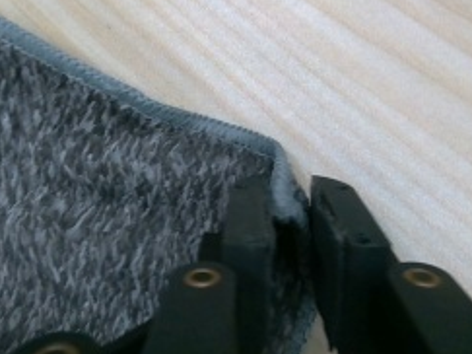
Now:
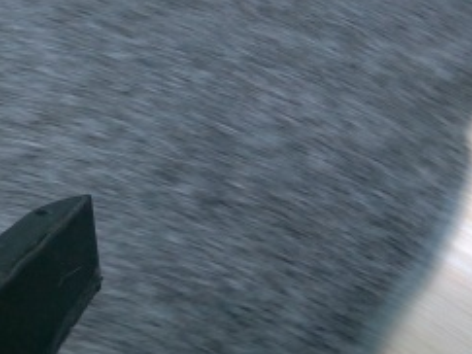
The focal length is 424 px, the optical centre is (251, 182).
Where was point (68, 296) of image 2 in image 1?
on the gripper
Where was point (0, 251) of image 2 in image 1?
on the gripper
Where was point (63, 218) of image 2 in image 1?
on the gripper
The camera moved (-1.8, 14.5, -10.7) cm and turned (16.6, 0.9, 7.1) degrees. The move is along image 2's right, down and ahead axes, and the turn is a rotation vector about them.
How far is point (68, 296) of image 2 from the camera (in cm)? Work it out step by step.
Match in image 1: it moves with the camera, so can't triangulate
Depth by eye ≈ 7.5 cm
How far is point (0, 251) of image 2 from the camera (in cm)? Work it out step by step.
Match in image 1: it moves with the camera, so can't triangulate
Depth by eye ≈ 6.5 cm
